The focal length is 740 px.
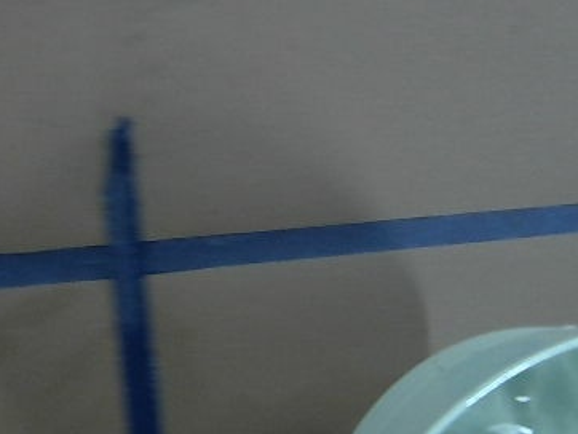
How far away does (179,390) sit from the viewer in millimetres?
223

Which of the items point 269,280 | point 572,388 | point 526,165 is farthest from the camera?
point 526,165

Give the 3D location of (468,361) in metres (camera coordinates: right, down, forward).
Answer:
(0.045, 0.036, 0.186)

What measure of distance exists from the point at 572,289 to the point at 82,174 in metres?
0.167

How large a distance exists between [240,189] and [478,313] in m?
0.091

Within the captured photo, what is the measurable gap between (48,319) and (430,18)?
0.492ft

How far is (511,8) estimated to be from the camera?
0.246m

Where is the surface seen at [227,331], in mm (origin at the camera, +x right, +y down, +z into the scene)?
(-19, 35, 226)

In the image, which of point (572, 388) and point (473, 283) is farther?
point (473, 283)

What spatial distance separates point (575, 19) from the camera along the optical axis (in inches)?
9.93

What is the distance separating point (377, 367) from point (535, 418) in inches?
2.04

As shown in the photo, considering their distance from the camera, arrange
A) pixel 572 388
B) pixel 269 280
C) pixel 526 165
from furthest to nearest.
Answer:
1. pixel 526 165
2. pixel 269 280
3. pixel 572 388

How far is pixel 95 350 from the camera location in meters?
0.216

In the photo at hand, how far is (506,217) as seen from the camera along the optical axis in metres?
0.249

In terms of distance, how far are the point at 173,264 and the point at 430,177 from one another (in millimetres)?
87

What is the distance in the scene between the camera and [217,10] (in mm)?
220

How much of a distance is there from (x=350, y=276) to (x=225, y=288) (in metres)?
0.040

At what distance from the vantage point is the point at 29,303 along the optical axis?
0.211 meters

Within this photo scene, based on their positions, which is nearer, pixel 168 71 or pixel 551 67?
pixel 168 71

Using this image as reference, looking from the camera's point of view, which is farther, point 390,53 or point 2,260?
point 390,53

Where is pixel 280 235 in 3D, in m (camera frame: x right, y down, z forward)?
(-0.003, 0.006, 0.229)

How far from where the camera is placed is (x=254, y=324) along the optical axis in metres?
0.228

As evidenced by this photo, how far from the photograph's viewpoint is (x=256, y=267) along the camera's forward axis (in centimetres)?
22.8
